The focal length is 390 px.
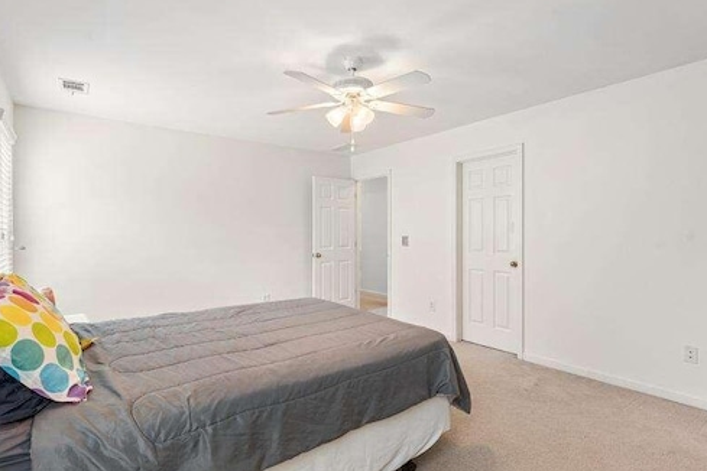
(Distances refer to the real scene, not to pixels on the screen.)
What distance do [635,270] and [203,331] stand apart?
3.18m

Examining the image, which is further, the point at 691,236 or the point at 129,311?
the point at 129,311

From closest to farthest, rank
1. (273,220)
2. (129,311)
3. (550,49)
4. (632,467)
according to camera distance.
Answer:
(632,467) → (550,49) → (129,311) → (273,220)

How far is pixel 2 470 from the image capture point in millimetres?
1023

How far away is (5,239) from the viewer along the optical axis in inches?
113

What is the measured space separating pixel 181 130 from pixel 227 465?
3778 mm

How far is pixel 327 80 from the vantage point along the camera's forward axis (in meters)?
2.94

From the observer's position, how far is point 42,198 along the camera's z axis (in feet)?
11.4

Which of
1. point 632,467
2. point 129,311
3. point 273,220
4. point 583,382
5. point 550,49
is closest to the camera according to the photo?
point 632,467

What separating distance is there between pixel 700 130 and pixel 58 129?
520 cm

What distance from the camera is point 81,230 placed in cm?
365

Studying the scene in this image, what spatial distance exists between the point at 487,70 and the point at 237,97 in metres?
1.99

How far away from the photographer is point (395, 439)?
192 centimetres

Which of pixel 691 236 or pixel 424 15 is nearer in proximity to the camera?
pixel 424 15

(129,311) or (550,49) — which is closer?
(550,49)

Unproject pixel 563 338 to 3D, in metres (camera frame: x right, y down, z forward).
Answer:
(1.84, 0.92, 3.48)

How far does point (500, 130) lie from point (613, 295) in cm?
181

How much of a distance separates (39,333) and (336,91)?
198 cm

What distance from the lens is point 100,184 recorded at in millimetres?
3747

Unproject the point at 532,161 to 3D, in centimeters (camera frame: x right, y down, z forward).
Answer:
(166, -69, 369)

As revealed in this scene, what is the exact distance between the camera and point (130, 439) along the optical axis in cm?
119

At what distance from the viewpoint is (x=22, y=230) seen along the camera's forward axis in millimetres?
3383

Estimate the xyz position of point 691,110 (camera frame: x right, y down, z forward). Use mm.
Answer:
(2356, -872, 2811)
